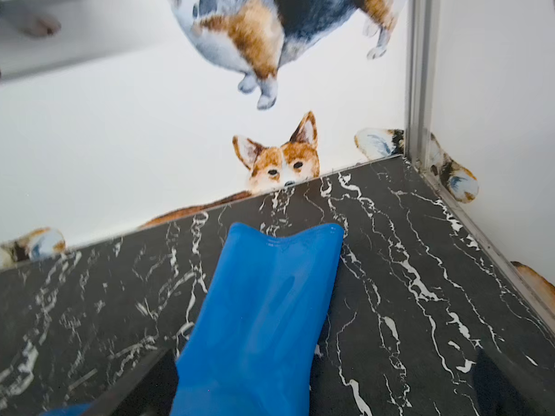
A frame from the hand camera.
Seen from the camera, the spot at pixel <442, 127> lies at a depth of 471 millimeters.
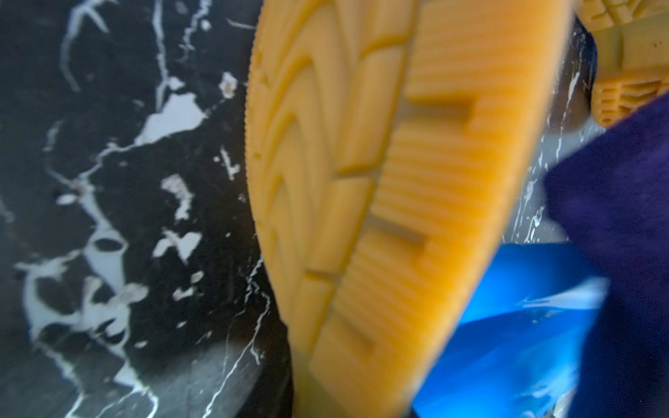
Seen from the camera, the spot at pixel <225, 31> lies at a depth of 84 millimeters.
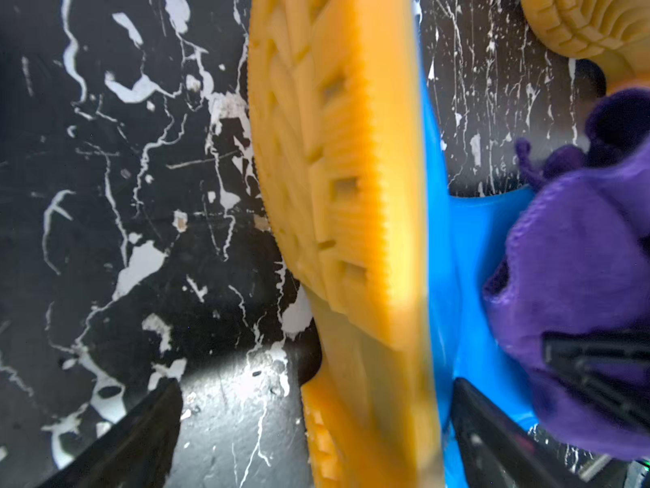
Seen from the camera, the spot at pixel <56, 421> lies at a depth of 95 millimeters.
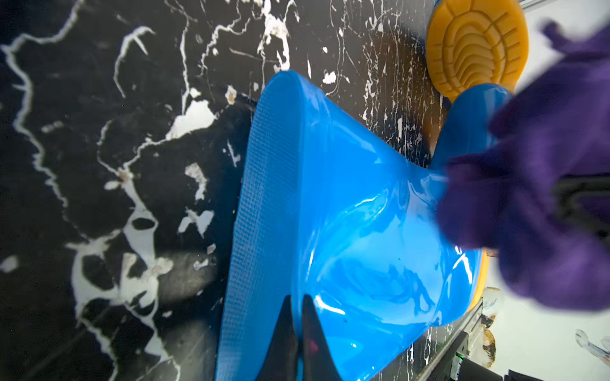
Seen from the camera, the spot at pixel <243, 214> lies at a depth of 104 millimeters.
